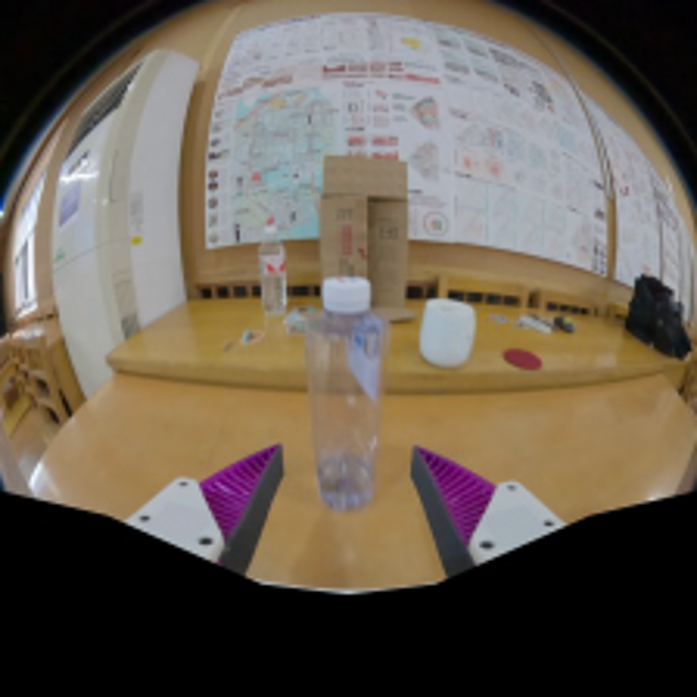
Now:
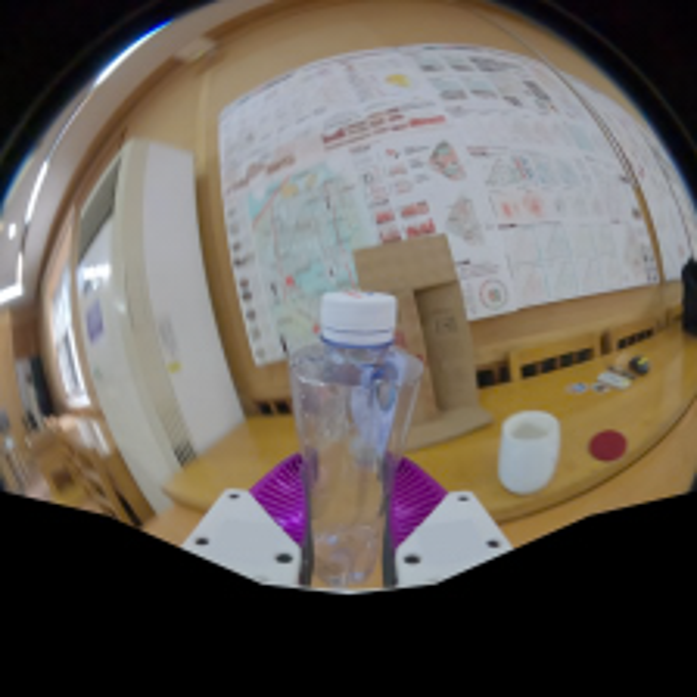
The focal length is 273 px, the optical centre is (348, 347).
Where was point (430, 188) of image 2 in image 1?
[405, 128]
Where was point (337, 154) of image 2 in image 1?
[332, 83]
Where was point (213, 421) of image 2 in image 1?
[158, 298]
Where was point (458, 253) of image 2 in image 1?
[413, 183]
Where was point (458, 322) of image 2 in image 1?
[400, 233]
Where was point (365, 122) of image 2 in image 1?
[366, 66]
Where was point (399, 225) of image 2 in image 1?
[368, 149]
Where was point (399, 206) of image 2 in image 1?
[372, 135]
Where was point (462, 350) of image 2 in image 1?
[398, 256]
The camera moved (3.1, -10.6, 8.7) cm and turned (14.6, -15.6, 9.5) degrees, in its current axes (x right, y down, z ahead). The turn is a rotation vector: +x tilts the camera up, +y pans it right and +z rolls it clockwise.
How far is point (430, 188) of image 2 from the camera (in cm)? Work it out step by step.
In image 1: (405, 128)
Lens distortion: too large to triangulate
Depth ≈ 65.4 cm
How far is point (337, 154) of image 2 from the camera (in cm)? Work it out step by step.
In image 1: (332, 83)
Lens distortion: too large to triangulate
Depth ≈ 69.8 cm
